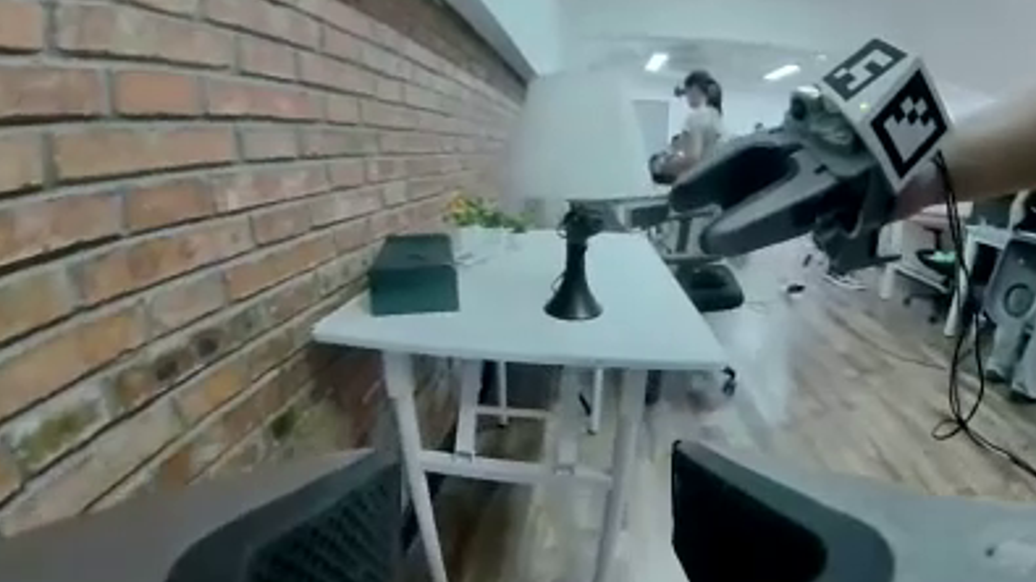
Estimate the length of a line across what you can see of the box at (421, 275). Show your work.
Physical size ≈ 14.2 cm
Opposite edges: (368, 275), (457, 275)
Size in pixels = 457 − 368 = 89 px
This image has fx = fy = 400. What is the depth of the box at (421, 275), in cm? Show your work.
Depth = focal length × physical size / size in pixels = 400 × 14.2 / 89 = 63.8 cm
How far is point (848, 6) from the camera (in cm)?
286.9
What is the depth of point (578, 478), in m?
0.599
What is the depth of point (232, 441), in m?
0.420
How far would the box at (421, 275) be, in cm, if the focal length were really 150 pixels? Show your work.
Depth = focal length × physical size / size in pixels = 150 × 14.2 / 89 = 23.9 cm
